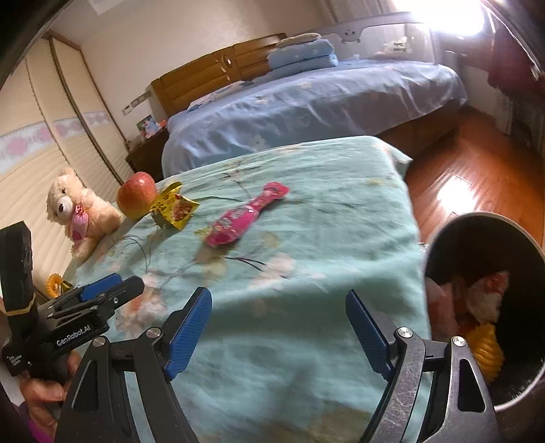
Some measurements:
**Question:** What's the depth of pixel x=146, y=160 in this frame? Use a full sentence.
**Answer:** Measured from the camera, pixel x=146, y=160 is 1725 mm away.

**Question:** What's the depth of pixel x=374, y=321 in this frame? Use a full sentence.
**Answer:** Measured from the camera, pixel x=374, y=321 is 79 mm away.

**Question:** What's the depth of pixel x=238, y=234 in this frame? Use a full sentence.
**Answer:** Measured from the camera, pixel x=238, y=234 is 208 mm away.

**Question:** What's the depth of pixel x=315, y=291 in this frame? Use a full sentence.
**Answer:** Measured from the camera, pixel x=315, y=291 is 136 mm away.

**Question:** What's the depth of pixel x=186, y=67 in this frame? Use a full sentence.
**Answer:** Measured from the camera, pixel x=186, y=67 is 1578 mm away.

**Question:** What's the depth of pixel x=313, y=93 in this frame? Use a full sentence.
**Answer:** Measured from the camera, pixel x=313, y=93 is 498 mm away.

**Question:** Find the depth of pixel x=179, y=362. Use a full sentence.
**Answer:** The camera is separated from pixel x=179, y=362 by 67 mm.

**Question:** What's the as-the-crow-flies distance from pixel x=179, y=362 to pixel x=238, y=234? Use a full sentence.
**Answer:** distance from pixel x=179, y=362 to pixel x=238, y=234 is roughly 150 mm

